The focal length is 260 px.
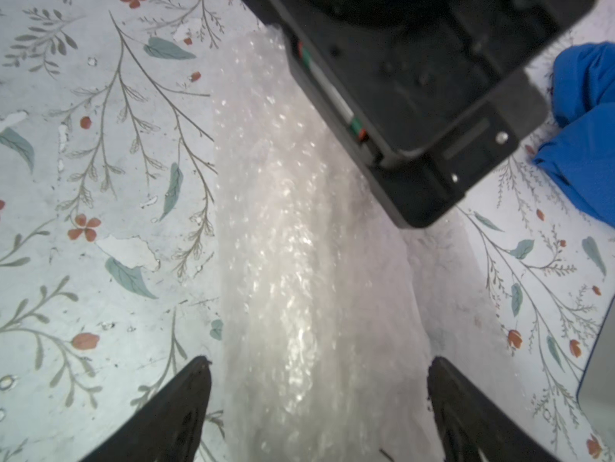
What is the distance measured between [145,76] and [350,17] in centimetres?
17.4

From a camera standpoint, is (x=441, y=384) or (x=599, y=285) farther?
(x=599, y=285)

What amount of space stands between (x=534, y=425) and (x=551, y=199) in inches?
6.67

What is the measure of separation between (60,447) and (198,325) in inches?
2.71

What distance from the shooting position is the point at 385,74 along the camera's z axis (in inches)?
2.40

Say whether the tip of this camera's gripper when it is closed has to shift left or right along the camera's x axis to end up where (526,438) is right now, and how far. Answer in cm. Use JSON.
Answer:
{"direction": "right", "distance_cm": 4.6}

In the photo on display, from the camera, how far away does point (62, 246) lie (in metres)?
0.14

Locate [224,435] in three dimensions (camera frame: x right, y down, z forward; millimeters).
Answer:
(-41, 94, 132)

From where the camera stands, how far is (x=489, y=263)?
7.38 inches

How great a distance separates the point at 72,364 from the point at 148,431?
97mm

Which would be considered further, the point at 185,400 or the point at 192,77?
the point at 192,77

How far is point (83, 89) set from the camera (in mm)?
167

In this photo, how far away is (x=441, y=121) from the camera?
60 millimetres

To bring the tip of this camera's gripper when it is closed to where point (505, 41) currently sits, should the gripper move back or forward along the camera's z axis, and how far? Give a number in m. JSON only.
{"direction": "back", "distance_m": 0.035}

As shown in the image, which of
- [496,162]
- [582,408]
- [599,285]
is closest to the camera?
[496,162]

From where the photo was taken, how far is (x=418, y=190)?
8.0 cm

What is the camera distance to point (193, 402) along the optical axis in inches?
3.43

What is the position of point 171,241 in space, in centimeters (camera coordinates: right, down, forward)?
(-7.8, 0.6, 15.2)

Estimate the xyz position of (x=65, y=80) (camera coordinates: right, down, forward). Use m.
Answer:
(-0.150, -0.087, 0.166)

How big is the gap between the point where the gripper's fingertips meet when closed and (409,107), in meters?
0.09

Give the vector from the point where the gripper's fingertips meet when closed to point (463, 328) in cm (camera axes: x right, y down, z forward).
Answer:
(10.0, 1.2, 7.4)

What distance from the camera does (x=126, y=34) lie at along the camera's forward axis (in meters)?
0.18

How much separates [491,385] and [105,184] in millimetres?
263

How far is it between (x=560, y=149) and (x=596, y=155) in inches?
1.19

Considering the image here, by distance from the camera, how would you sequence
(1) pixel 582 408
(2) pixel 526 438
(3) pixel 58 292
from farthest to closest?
1. (1) pixel 582 408
2. (3) pixel 58 292
3. (2) pixel 526 438

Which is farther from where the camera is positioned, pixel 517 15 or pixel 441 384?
pixel 441 384

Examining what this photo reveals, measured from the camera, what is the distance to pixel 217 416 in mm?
133
